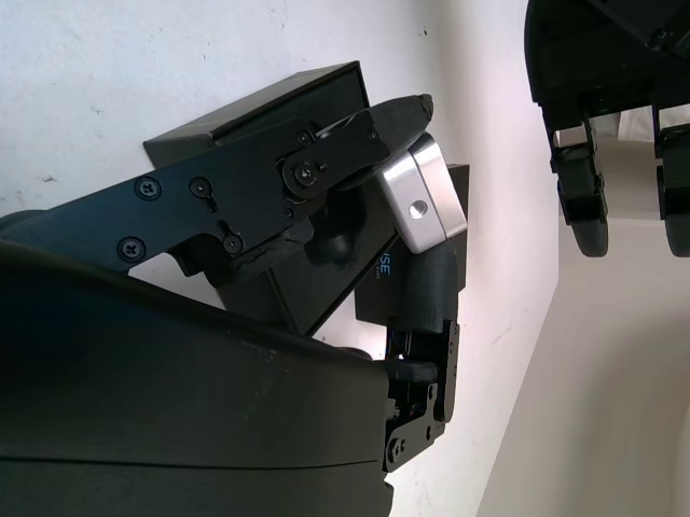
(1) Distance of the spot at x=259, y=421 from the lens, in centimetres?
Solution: Its depth is about 6.8 cm.
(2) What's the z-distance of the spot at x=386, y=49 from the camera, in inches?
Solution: The depth is 10.9 in.
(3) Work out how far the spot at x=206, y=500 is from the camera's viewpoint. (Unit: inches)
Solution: I'd say 2.4 in.
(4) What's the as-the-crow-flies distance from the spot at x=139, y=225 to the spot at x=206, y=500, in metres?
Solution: They're about 0.044 m apart.
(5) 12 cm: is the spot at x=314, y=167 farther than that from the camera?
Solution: no
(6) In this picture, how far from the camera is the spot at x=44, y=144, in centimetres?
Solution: It's roughly 12.8 cm from the lens.
